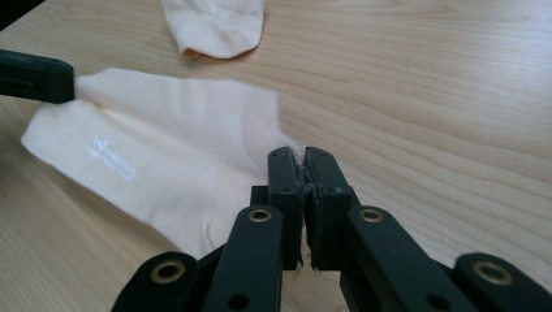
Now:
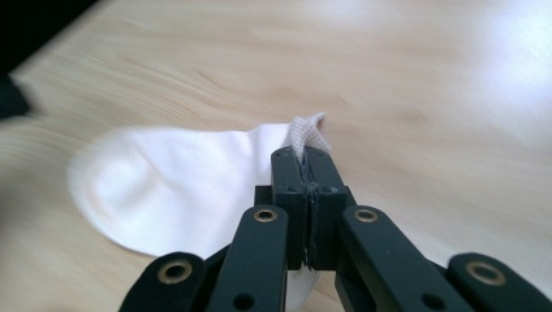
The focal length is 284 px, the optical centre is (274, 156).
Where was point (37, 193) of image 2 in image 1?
[100, 60]
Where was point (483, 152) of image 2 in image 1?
[435, 20]
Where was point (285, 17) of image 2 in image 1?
out of view
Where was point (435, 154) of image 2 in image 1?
[403, 22]
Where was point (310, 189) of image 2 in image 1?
on the gripper
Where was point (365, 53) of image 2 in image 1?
out of view
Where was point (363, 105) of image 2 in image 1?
out of view
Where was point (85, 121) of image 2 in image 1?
[134, 16]
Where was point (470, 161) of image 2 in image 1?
[426, 25]
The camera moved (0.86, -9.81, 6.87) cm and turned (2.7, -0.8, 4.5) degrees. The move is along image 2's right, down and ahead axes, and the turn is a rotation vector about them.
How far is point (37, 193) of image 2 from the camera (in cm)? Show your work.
Same point in image 1: (100, 60)
Lens distortion: small
With the camera's turn undone = (100, 60) rotated by (-2.7, 0.8, -4.5) degrees = (101, 89)
Parallax in y = 89 − 193 = -104 px
Pixels from centre = 89 − 156 = -67 px
Depth = (focal length × move down − pixels from centre × move ahead) ÷ parallax = (284 × (-9.81) − (-67) × 6.87) ÷ (-104) = (-2786.04 − (-460.29)) ÷ (-104) = -2325.75 ÷ (-104) = 22.4 cm
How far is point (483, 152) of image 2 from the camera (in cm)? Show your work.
Same point in image 1: (435, 20)
Lens distortion: small
With the camera's turn undone = (435, 20) rotated by (-2.7, 0.8, -4.5) degrees = (426, 23)
Parallax in y = 23 − 152 = -129 px
Pixels from centre = 23 − 156 = -133 px
Depth = (focal length × move down − pixels from centre × move ahead) ÷ parallax = (284 × (-9.81) − (-133) × 6.87) ÷ (-129) = (-2786.04 − (-913.71)) ÷ (-129) = -1872.33 ÷ (-129) = 14.5 cm
